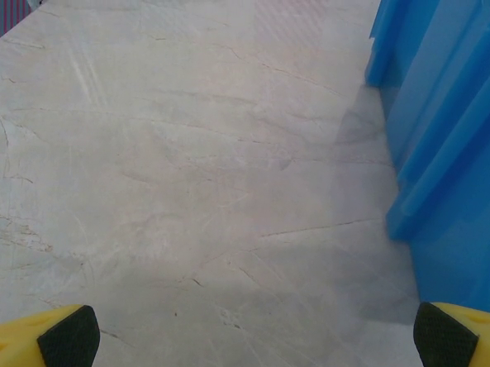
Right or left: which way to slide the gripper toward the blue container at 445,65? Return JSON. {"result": "right"}
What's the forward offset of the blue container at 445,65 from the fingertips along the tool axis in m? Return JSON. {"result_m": 0.073}
